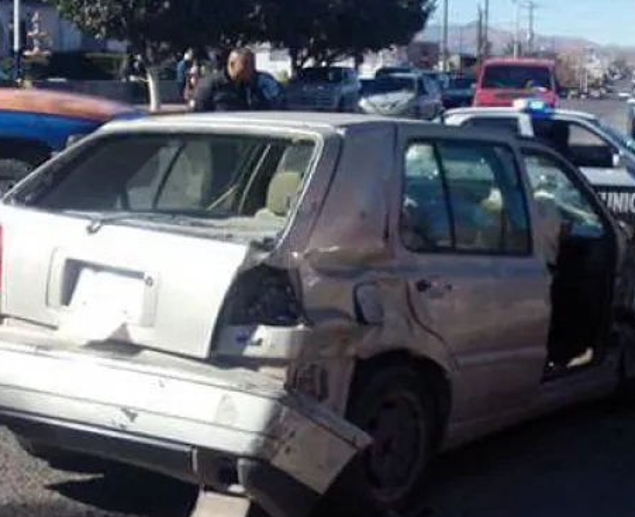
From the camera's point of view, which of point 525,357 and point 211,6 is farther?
point 211,6

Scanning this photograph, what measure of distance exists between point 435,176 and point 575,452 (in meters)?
1.69

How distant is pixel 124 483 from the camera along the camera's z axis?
18.7 ft

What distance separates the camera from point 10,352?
194 inches

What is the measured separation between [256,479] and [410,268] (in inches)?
44.9

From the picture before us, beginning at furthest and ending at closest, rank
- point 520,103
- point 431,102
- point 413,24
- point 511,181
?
point 413,24, point 431,102, point 520,103, point 511,181

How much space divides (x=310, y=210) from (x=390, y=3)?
48.8 metres

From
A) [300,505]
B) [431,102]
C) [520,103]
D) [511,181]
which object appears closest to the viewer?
[300,505]

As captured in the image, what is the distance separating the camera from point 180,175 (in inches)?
232

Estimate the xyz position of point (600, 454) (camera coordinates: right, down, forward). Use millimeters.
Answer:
(1370, 948, 6313)

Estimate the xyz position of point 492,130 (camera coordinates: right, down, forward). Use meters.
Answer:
(0.80, -0.59, 5.96)

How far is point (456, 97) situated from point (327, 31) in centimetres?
725

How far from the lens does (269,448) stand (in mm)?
4418

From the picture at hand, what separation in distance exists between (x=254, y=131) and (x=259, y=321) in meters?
0.99

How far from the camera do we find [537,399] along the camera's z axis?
6115mm

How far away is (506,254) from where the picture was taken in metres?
5.79

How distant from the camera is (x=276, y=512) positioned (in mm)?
4570

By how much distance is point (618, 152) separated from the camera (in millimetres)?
11977

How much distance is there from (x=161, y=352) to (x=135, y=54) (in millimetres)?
38636

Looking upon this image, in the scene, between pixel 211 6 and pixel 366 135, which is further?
pixel 211 6

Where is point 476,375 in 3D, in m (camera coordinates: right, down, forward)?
(0.68, 0.50, 5.56)

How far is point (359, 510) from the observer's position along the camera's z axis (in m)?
5.07

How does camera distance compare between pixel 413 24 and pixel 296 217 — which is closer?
pixel 296 217
